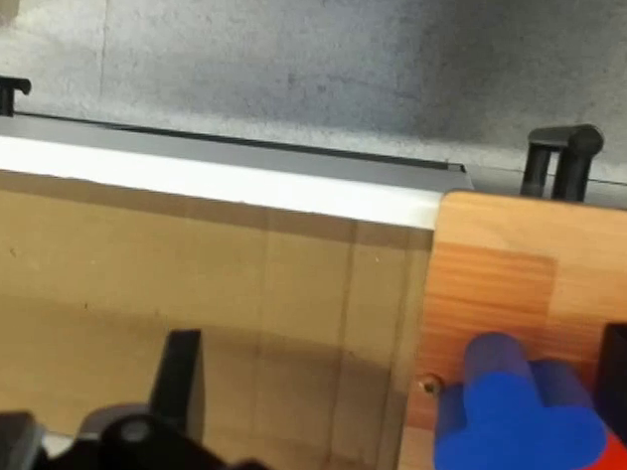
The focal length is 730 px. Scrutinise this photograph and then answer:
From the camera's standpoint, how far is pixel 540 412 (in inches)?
7.62

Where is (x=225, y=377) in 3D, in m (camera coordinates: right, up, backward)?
(-0.045, -0.072, -0.362)

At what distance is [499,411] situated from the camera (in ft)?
0.642

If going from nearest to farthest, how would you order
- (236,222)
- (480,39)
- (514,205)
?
1. (514,205)
2. (236,222)
3. (480,39)

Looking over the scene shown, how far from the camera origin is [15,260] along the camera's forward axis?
1.227 ft

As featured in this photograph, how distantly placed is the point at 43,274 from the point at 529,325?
0.252 m

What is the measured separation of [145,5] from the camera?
88.0cm

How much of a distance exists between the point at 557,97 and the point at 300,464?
578mm

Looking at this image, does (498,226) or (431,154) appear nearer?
(498,226)

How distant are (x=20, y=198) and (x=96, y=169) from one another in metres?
0.108

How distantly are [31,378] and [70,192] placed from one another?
0.352 ft

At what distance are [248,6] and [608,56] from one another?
396 mm

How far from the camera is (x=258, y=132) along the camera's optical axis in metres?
0.875

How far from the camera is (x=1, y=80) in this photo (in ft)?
2.439

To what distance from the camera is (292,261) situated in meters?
0.344

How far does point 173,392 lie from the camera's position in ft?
0.408

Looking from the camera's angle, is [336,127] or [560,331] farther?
[336,127]

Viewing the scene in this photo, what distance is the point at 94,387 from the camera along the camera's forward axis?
14.90 inches

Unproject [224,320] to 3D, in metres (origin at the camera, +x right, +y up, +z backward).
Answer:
(-0.044, -0.042, -0.357)

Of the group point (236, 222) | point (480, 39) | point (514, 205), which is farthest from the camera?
point (480, 39)

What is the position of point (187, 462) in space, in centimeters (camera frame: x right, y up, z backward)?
(-1.8, -3.2, -10.2)

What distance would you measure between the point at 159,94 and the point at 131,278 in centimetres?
57.2
